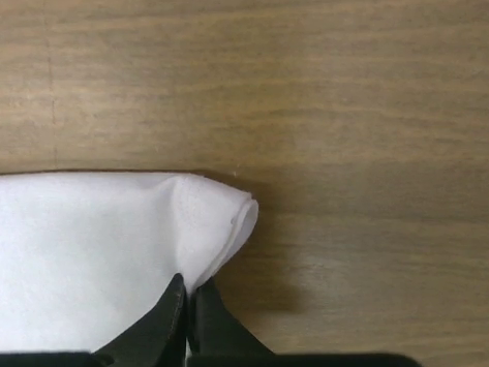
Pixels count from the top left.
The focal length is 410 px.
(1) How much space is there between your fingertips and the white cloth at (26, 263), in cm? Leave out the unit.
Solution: 6.4
